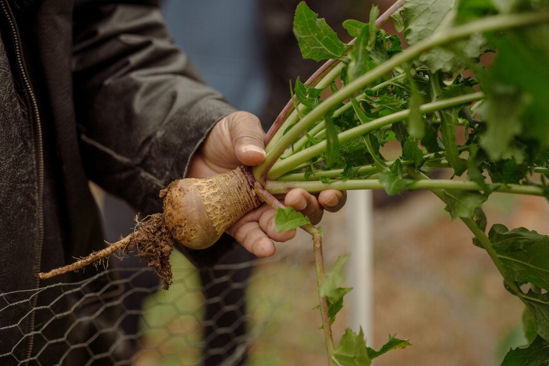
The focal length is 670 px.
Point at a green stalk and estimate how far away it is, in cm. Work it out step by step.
Pixel: (415, 184)
Endpoints: (265, 184), (542, 188)
Size in pixels = √((542 - 265)² + (188 - 184)²) = 277 px
Physical size ≈ 18.7 cm
Distance from the camera = focal length · physical size / size in pixels = 670 · 18.7 / 277 = 45.2 cm
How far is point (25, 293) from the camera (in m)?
0.489
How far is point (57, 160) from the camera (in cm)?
54.8
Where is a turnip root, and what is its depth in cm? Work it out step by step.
Pixel: (182, 221)
Endpoints: (40, 277), (253, 184)
Size in pixels = √((253 - 40)² + (277 - 184)²) = 232 px
Physical size ≈ 17.6 cm
Distance from the camera = focal length · physical size / size in pixels = 670 · 17.6 / 232 = 50.8 cm
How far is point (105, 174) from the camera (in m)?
0.611
